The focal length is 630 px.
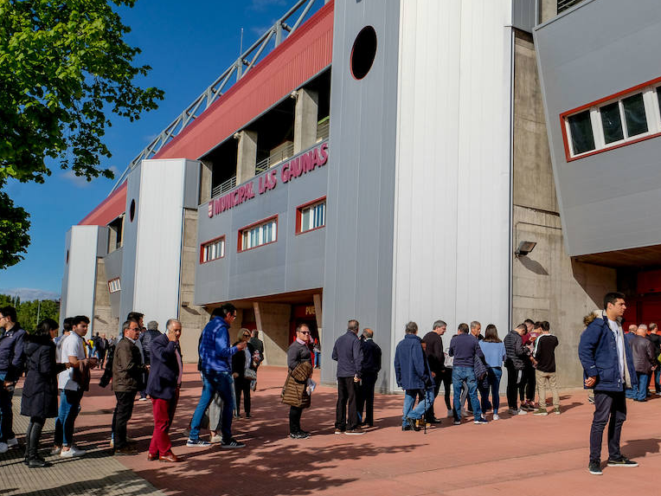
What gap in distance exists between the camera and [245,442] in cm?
916

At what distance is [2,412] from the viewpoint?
848cm

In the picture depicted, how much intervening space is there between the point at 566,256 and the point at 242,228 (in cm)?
1574

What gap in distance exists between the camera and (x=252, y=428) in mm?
10657

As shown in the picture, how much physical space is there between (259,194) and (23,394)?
20600 mm

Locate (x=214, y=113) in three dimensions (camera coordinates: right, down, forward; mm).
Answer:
(-6330, -7282, 34084)

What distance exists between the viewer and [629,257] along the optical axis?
17344mm

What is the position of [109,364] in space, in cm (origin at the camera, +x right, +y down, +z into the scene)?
(-322, 170, 905)

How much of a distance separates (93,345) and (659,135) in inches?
1062

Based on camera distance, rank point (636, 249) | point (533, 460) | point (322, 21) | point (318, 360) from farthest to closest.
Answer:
point (318, 360), point (322, 21), point (636, 249), point (533, 460)

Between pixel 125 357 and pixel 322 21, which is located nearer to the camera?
pixel 125 357

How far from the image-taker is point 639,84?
15015 millimetres

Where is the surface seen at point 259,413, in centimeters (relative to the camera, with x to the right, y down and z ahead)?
(-144, 336, 1268)

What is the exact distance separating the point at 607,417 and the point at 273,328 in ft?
78.6

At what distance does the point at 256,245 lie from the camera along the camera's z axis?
2822 centimetres

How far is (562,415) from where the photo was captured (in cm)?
1207

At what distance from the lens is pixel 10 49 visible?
325 inches

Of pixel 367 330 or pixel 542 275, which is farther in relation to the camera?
pixel 542 275

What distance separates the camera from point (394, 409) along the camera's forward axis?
13677 mm

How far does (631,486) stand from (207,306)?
95.9ft

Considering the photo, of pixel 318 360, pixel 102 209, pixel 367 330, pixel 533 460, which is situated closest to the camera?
pixel 533 460

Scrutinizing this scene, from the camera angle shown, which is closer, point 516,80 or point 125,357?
point 125,357

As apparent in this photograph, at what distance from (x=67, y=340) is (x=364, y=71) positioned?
13.9m
